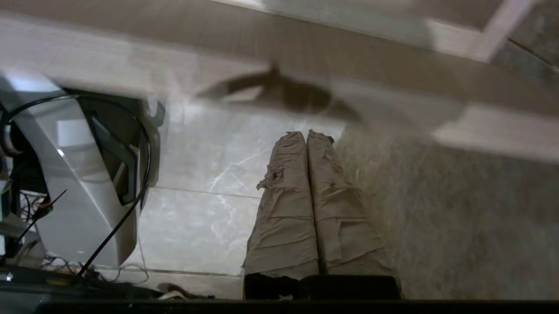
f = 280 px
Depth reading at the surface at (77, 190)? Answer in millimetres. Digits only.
499
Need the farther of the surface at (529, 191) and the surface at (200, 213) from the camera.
surface at (200, 213)
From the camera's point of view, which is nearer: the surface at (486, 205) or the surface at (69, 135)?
surface at (486, 205)
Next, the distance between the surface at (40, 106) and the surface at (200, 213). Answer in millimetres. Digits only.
659
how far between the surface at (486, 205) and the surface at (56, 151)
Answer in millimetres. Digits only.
585
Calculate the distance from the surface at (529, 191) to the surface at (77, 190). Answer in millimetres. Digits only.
643
